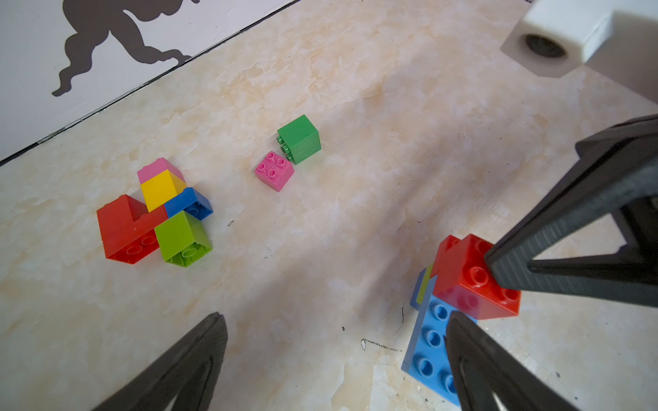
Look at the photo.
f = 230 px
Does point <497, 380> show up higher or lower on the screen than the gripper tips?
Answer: Lower.
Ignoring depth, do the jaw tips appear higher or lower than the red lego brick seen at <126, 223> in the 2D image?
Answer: Lower.
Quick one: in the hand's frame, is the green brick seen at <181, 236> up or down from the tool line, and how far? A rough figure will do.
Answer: 0.04 m down.
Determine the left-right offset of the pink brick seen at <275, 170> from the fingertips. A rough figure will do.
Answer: 0.06 m left.
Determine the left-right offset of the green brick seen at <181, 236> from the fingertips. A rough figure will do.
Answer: 0.15 m left.
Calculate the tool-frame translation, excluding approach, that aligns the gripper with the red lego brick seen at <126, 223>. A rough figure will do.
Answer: 0.21 m left, then 0.04 m down.
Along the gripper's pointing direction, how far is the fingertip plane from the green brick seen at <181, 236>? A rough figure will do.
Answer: 0.12 m.
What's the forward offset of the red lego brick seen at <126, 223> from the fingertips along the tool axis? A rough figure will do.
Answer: 0.13 m.
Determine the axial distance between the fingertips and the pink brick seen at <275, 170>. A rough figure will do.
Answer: 0.18 m.
